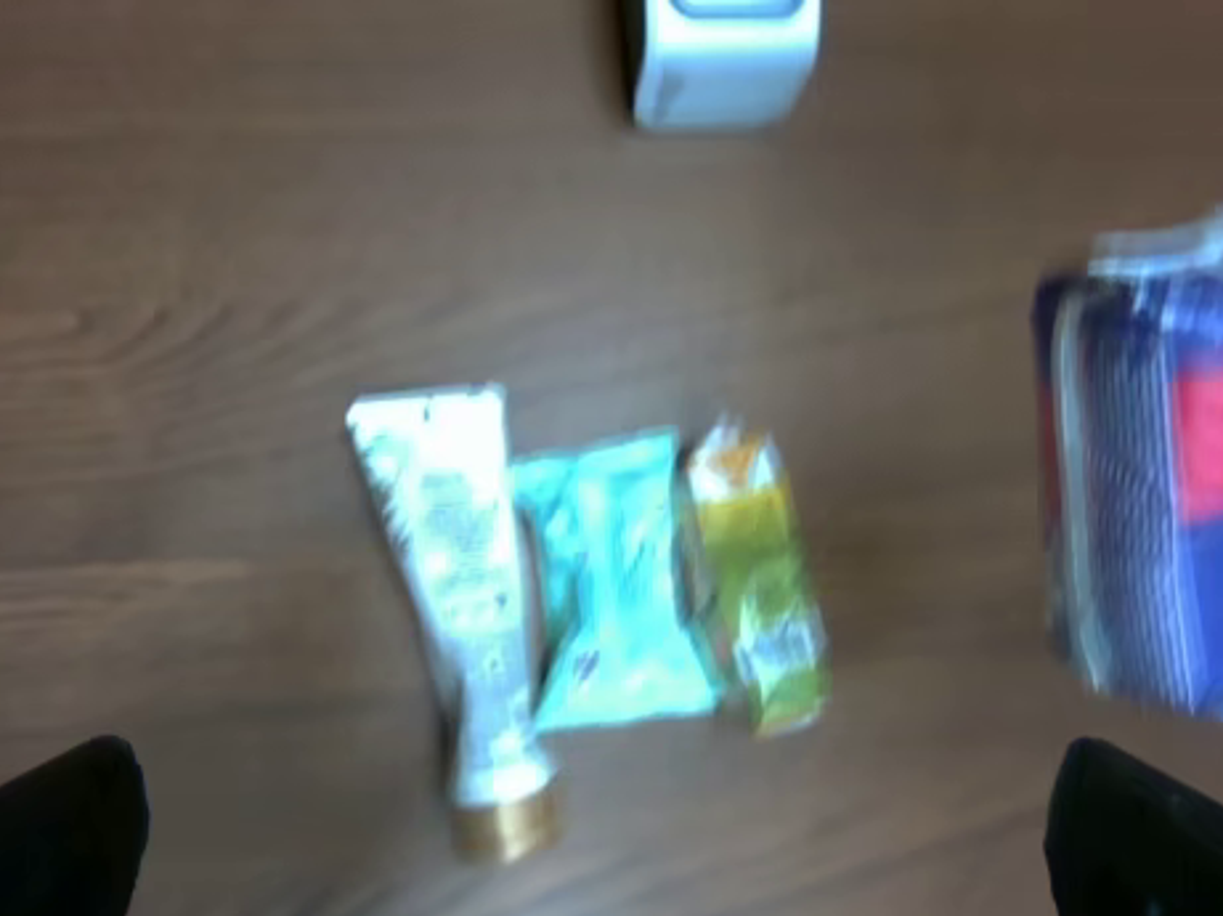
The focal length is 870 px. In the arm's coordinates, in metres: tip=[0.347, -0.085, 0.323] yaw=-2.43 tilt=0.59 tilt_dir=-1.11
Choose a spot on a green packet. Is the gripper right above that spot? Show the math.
Green packet: pixel (592, 492)
Going straight down, the gripper lands at: (469, 629)
Error right in the picture ~ 0.058 m
Error up in the picture ~ 0.065 m
Picture right, in the arm's axes = (cos(yaw), sin(yaw)) = (cos(-2.43), sin(-2.43)) = (-0.757, -0.653)
Picture up, in the arm's axes = (-sin(yaw), cos(yaw)) = (0.653, -0.757)
Move = error right * picture right + error up * picture up = 0.058 * (-0.757, -0.653) + 0.065 * (0.653, -0.757) = (-0.001, -0.087) m
Goal = tip + move = (0.347, -0.085) + (-0.001, -0.087) = (0.346, -0.172) m
Distance to move = sqrt((-0.001)**2 + (-0.087)**2) = 0.087 m
Lined up (within 0.02 m)? 0.087 >= 0.02, so no
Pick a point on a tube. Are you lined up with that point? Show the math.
Tube: pixel (428, 434)
Going straight down, the gripper lands at: (469, 629)
Error right in the picture ~ -0.020 m
Error up in the picture ~ 0.090 m
Picture right, in the arm's axes = (cos(yaw), sin(yaw)) = (cos(-2.43), sin(-2.43)) = (-0.757, -0.653)
Picture up, in the arm's axes = (-sin(yaw), cos(yaw)) = (0.653, -0.757)
Move = error right * picture right + error up * picture up = -0.020 * (-0.757, -0.653) + 0.090 * (0.653, -0.757) = (0.074, -0.055) m
Goal = tip + move = (0.347, -0.085) + (0.074, -0.055) = (0.421, -0.140) m
Distance to move = sqrt(0.074**2 + (-0.055)**2) = 0.092 m
Lined up (within 0.02 m)? 0.092 >= 0.02, so no
